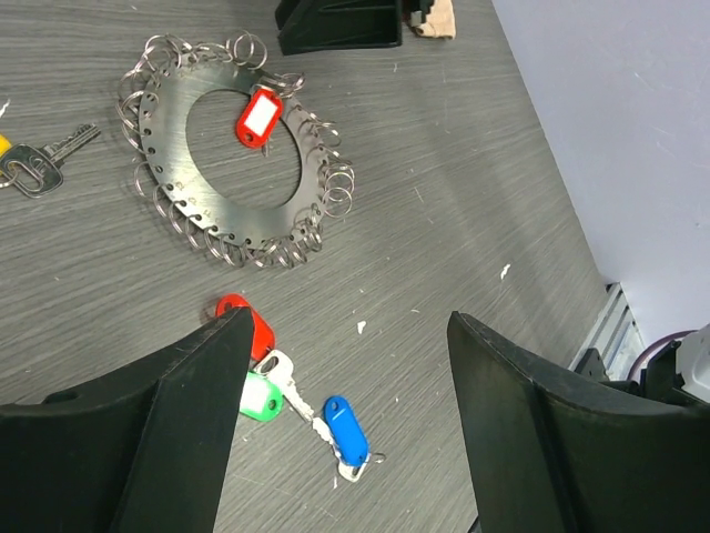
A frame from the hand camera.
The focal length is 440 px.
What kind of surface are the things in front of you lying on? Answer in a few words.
A grey, wood-grain surface
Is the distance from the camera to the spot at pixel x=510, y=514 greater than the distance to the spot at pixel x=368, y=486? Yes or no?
no
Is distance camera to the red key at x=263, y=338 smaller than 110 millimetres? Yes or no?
no
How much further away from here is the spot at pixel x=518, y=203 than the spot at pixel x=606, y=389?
approximately 469 millimetres
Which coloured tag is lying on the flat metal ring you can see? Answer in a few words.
The red tag with a white label
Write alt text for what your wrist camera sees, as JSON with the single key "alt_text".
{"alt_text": "A metal ring edged with small wire loops lies near keys with coloured tags, with dark gripper fingers in the foreground."}
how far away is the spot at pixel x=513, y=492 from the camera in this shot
approximately 88 millimetres
